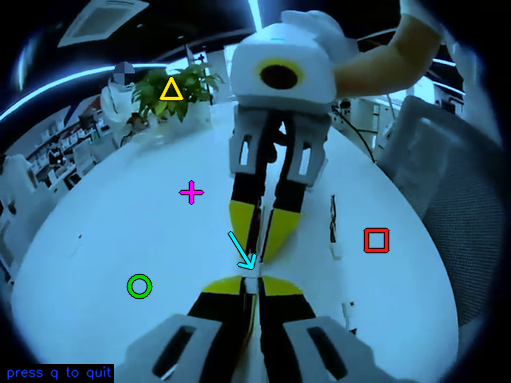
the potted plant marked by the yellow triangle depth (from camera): 0.463 m
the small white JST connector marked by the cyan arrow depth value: 0.132 m
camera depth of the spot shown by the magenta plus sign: 0.267 m
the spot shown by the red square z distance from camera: 0.147 m
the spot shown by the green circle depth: 0.135 m
